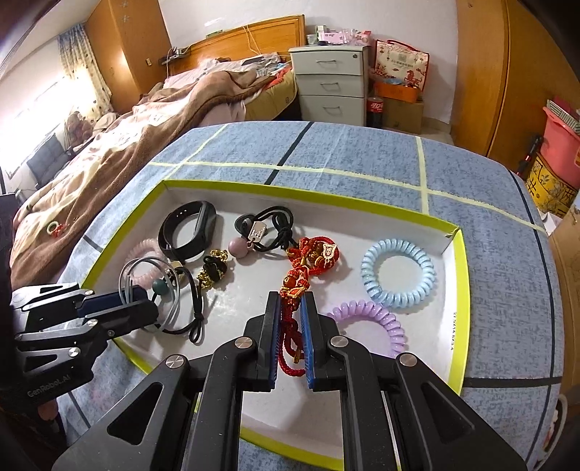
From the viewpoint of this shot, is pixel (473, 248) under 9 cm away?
No.
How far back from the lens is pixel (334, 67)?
It's roughly 87.2 cm from the lens.
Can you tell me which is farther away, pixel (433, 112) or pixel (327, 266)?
Pixel (433, 112) is more distant.
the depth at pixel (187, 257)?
Its depth is about 16.8 cm.
